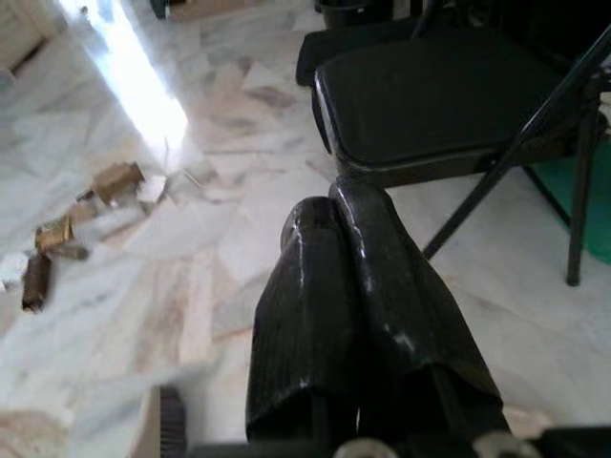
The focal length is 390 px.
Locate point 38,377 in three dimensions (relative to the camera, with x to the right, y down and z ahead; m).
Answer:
(-0.658, 0.374, 0.936)

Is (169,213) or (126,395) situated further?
(169,213)

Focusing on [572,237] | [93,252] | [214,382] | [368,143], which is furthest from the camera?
[93,252]

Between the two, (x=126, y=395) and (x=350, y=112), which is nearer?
(x=350, y=112)

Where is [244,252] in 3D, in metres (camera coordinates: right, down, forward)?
(-0.172, 0.077, 1.053)

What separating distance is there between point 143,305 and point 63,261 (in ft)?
1.280

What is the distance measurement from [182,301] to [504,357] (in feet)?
2.454

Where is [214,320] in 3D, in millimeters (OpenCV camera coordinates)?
(-227, 232, 933)

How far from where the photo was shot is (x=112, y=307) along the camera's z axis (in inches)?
40.51

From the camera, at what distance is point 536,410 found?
0.687 m

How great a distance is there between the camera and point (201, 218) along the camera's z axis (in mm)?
1181

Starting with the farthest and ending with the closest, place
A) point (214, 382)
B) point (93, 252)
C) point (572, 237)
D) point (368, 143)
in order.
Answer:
point (93, 252)
point (214, 382)
point (572, 237)
point (368, 143)

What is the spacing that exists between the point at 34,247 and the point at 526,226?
4.812ft

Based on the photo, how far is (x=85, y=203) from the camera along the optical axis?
53.03 inches

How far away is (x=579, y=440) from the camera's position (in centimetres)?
6.2

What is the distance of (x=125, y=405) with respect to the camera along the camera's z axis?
2.765 feet

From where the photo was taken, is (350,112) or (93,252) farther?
(93,252)

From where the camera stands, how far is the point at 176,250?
43.88 inches

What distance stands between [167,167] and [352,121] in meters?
0.970

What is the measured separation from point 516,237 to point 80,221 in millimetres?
1288

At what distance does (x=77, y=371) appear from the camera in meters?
0.922

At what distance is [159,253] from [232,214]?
0.239 m

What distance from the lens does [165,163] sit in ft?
4.651
